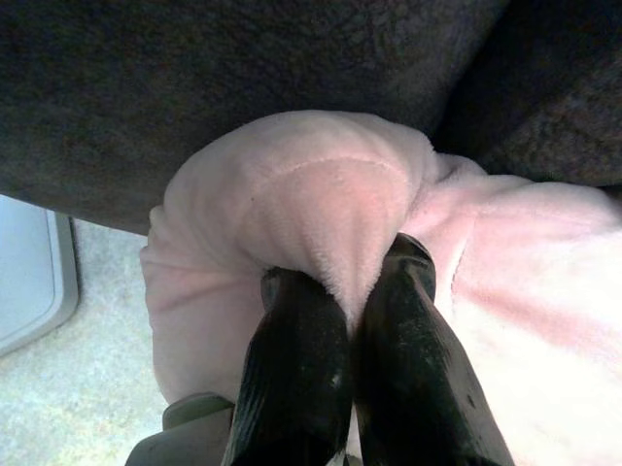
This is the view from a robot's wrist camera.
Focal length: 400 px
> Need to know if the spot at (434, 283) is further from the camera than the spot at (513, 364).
no
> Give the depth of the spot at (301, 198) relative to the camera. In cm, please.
6.7 centimeters
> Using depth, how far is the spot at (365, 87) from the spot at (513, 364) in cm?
8.2 centimeters
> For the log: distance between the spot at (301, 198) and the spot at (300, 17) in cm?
4.1 centimeters
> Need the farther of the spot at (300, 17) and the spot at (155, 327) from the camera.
the spot at (155, 327)
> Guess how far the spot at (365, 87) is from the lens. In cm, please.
10.3 centimeters
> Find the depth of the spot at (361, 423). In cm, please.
6.5 centimeters
